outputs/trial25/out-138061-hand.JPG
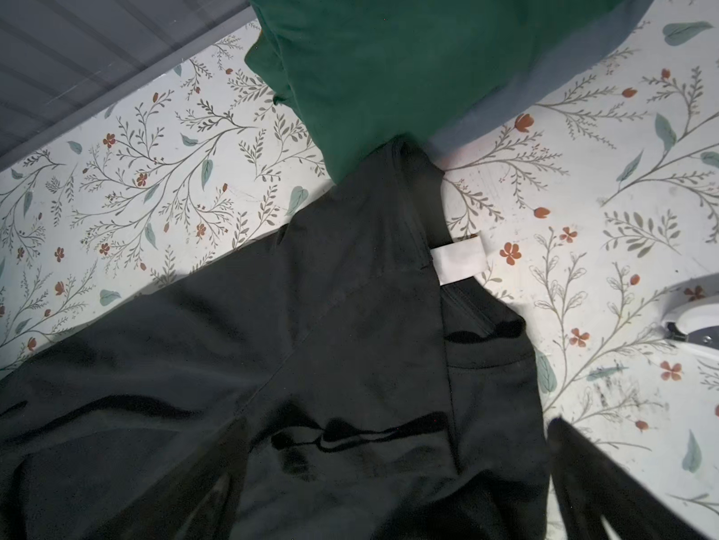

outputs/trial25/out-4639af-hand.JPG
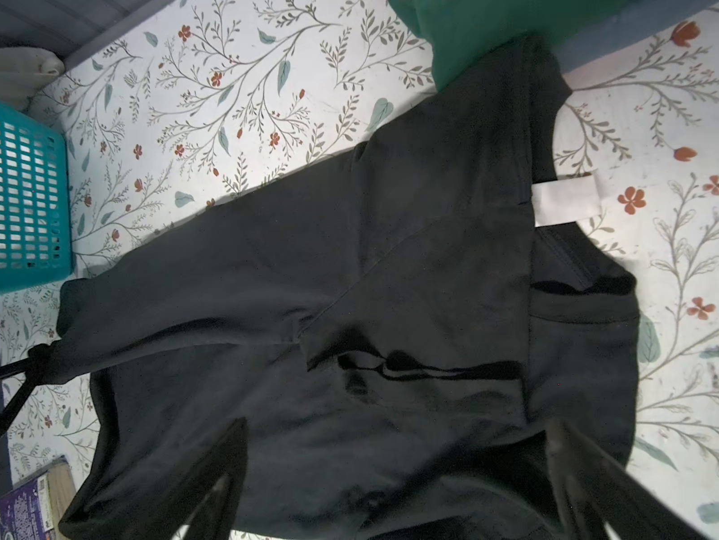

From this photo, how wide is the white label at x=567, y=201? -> 31 millimeters
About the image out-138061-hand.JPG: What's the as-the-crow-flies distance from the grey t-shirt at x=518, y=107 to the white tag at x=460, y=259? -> 119 millimeters
